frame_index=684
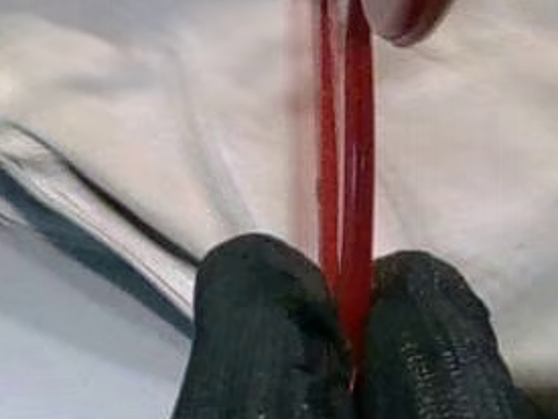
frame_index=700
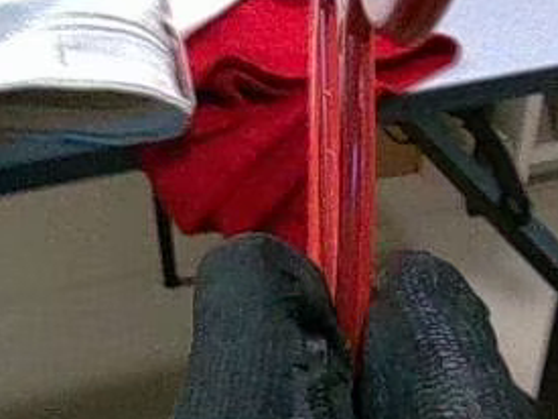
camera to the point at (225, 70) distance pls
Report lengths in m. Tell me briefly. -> Its depth is about 0.381 m.
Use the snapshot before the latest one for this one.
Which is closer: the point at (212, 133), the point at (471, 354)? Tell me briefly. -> It's the point at (471, 354).
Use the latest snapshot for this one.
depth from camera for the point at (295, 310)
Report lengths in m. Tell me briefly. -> Around 0.075 m.
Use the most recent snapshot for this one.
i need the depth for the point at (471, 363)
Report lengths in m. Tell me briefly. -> The depth is 0.069 m.
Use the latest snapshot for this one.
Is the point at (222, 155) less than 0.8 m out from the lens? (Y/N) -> Y
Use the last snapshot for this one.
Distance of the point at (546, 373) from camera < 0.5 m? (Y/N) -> N
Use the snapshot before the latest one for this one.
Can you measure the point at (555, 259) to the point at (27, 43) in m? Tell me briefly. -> It comes to 0.372 m.
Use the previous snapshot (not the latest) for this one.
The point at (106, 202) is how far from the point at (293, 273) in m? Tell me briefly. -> That's roughly 0.241 m.
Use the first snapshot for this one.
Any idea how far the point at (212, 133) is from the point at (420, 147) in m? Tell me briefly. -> I get 0.082 m.
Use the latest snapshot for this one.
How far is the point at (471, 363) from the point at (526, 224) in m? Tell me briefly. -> roughly 0.649 m
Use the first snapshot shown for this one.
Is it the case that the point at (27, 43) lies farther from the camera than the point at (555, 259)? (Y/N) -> Y
